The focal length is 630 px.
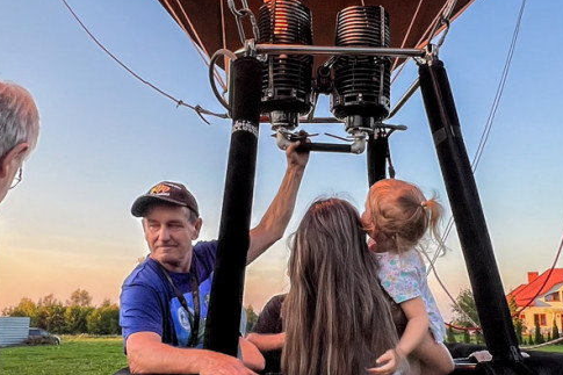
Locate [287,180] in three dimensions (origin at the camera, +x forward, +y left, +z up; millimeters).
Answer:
(2431, -20, 25)

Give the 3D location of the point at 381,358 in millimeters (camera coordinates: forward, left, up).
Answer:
(1517, -241, -416)

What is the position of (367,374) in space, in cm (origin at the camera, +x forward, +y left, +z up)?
(154, -21, -46)

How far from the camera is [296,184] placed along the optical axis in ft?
8.00

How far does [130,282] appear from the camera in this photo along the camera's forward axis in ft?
6.44

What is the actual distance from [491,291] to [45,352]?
738 inches

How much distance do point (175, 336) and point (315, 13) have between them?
2822mm

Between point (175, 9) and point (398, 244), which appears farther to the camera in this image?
point (175, 9)

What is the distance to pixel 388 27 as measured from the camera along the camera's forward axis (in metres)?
2.02

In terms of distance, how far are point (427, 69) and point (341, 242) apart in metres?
0.64

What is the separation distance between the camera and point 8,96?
109 cm

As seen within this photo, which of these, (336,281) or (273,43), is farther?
(273,43)

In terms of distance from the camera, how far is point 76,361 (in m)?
15.6

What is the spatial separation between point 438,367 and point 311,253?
0.45 m

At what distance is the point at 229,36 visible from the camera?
13.8 feet

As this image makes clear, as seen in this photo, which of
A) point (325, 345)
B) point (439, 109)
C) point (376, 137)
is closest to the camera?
point (325, 345)

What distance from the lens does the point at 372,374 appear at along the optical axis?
154 centimetres

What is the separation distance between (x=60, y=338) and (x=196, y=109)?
82.9ft

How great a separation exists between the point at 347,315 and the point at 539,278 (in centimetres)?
144

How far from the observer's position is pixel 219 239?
5.28ft

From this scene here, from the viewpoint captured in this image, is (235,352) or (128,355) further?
(128,355)

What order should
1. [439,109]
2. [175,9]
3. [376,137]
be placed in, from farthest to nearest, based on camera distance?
[175,9]
[376,137]
[439,109]

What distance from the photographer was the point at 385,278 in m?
1.64
